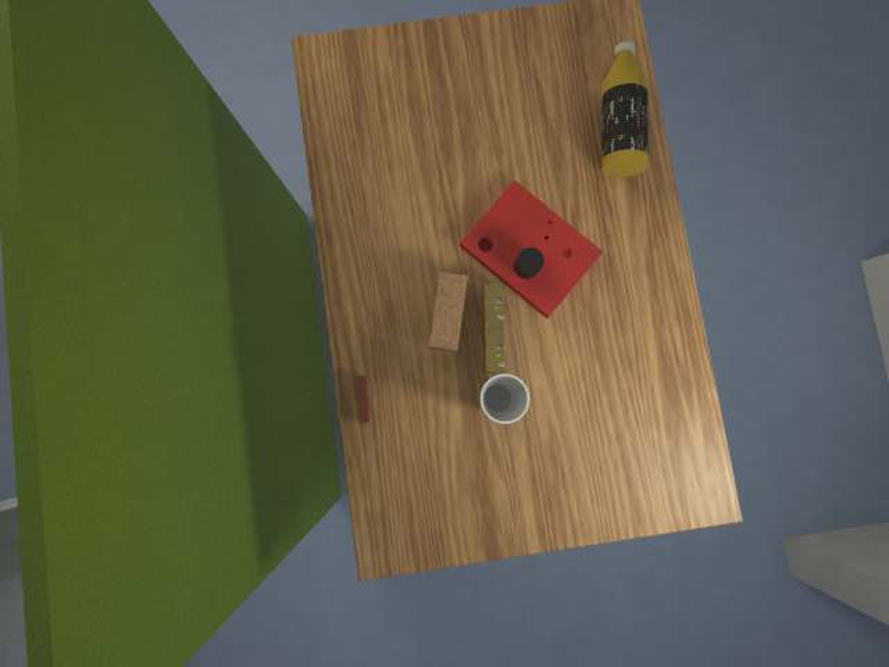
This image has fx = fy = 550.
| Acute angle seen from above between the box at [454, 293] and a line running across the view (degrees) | 82 deg |
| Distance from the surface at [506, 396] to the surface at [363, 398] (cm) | 22 cm |
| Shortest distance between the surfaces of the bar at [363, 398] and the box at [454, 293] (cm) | 10 cm |
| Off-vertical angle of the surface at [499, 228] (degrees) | 90 deg |
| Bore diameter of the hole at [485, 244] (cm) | 2 cm |
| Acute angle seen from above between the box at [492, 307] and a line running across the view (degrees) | 89 deg |
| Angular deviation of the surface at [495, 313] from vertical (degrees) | 90 deg |
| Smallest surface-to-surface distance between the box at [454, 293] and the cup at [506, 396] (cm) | 6 cm |
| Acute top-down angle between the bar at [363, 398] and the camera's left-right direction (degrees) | 85 deg |
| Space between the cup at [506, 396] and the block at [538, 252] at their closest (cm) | 12 cm |
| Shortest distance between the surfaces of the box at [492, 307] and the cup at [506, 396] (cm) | 1 cm |
